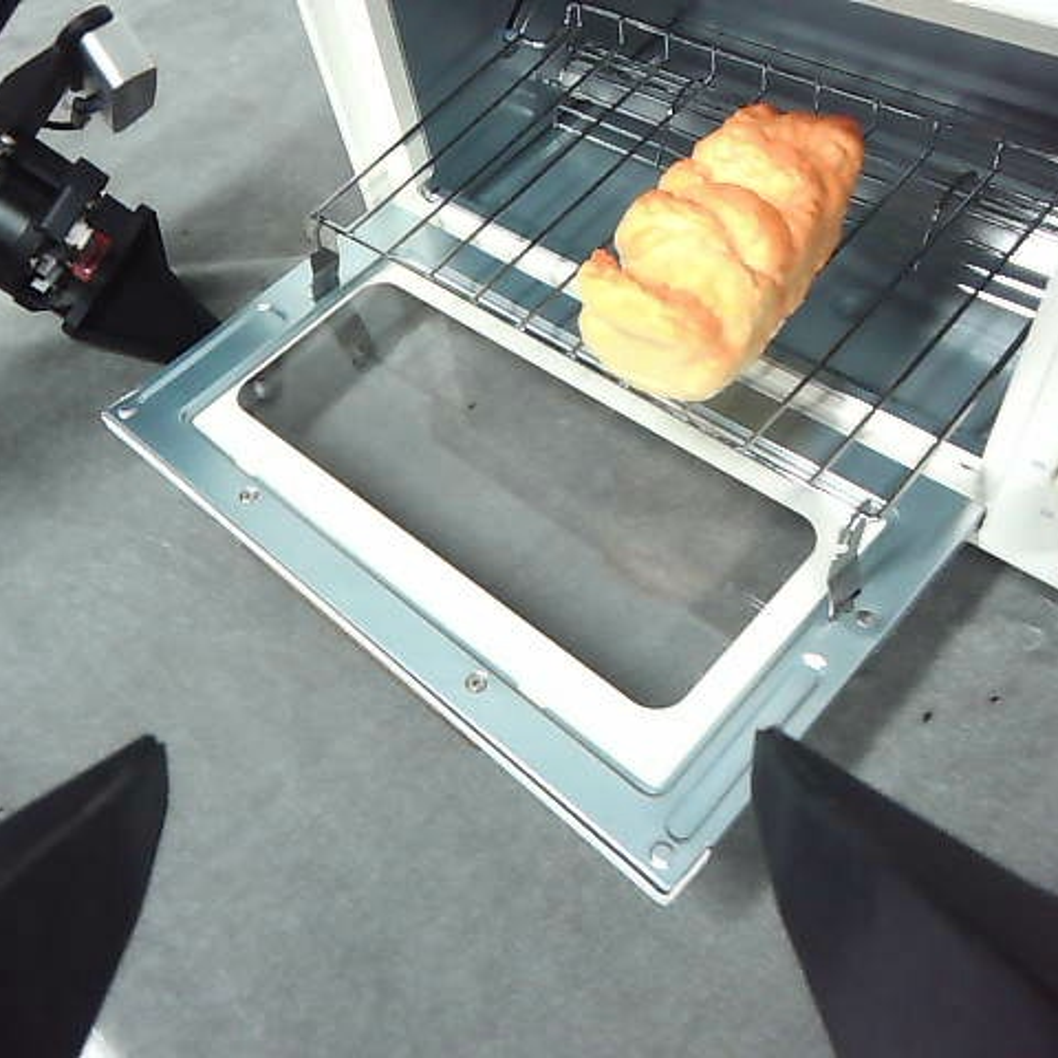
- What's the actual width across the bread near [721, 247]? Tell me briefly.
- That'd be about 5.9 centimeters.
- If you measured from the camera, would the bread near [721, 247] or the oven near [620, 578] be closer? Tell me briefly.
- Looks like the bread.
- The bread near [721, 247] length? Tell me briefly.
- About 10.7 centimeters, I think.
